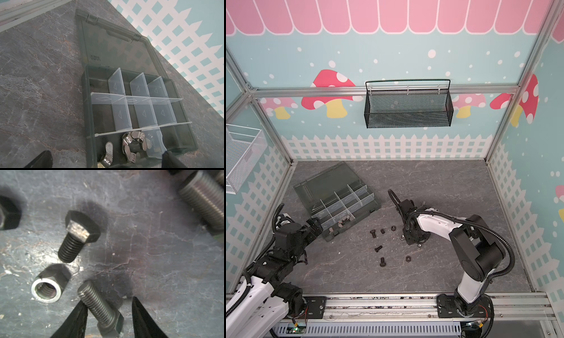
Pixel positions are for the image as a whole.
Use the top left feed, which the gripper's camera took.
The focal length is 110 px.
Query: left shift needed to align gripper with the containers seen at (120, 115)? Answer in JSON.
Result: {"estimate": false}
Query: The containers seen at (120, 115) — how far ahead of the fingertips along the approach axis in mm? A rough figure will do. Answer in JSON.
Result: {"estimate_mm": 129}
